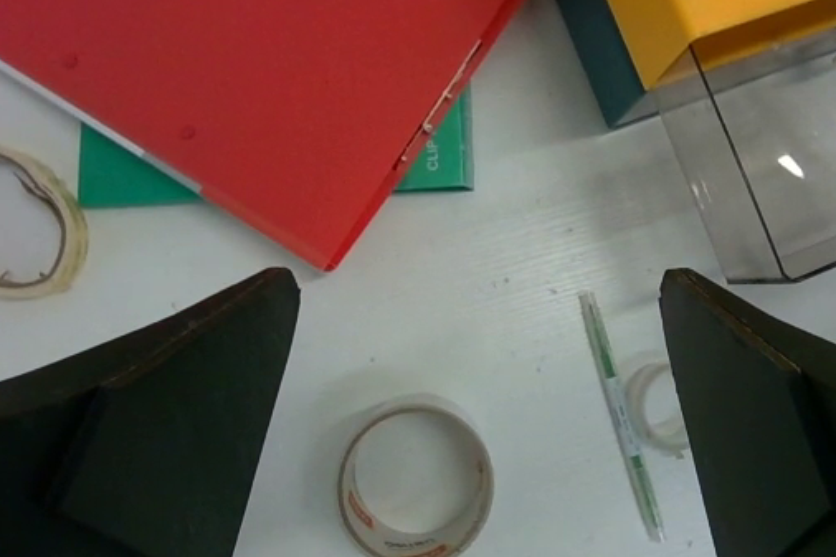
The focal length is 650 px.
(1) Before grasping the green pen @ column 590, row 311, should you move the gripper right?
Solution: yep
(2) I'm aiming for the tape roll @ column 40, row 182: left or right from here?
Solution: left
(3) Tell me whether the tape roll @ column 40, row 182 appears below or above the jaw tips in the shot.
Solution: above
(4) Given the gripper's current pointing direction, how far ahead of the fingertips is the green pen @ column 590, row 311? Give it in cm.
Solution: 12.6 cm
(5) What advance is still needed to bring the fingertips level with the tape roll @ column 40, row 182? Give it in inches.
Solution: 6.7 in
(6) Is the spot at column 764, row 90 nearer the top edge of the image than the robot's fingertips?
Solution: yep
